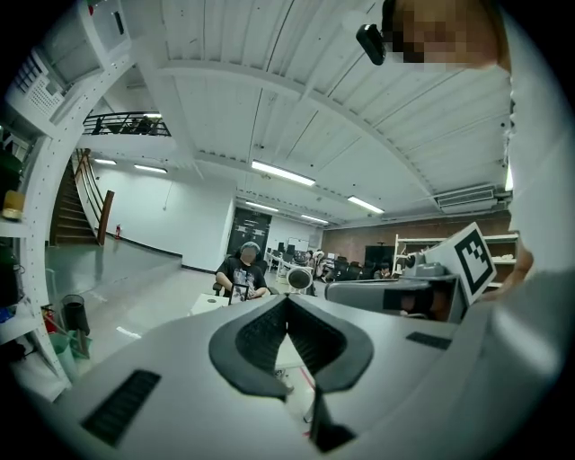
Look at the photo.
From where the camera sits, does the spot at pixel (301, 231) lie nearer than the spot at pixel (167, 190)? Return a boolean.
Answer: False
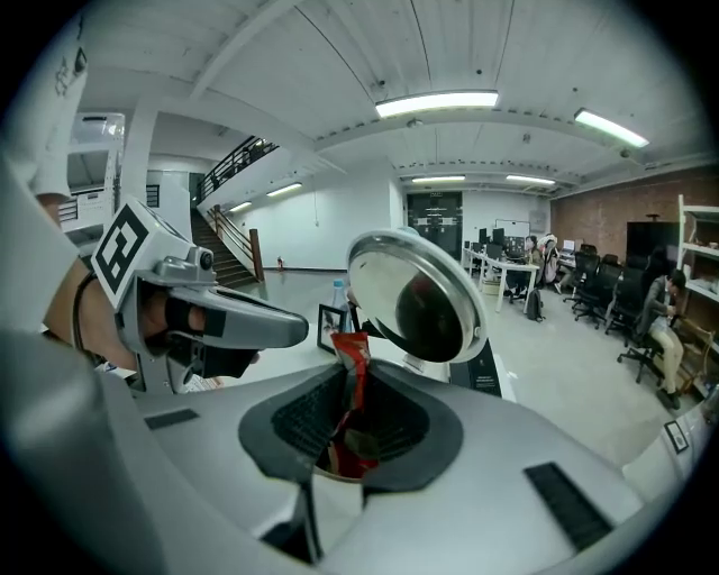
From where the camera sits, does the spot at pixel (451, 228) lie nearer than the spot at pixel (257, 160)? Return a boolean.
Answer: False
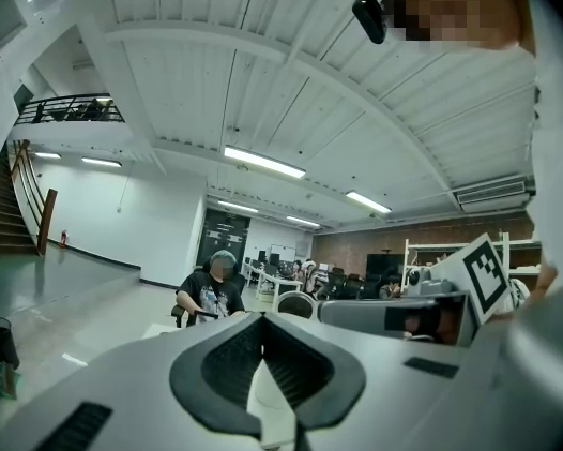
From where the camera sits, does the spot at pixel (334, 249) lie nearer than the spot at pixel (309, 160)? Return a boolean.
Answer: False
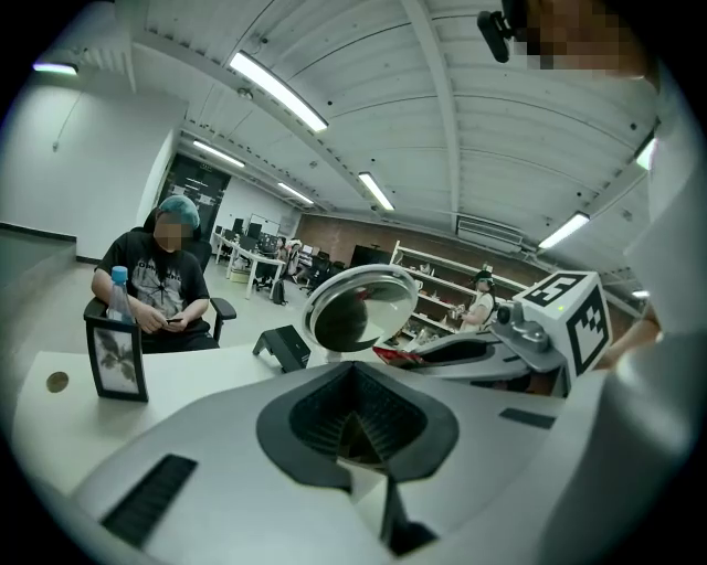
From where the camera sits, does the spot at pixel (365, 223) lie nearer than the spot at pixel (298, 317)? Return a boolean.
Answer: False
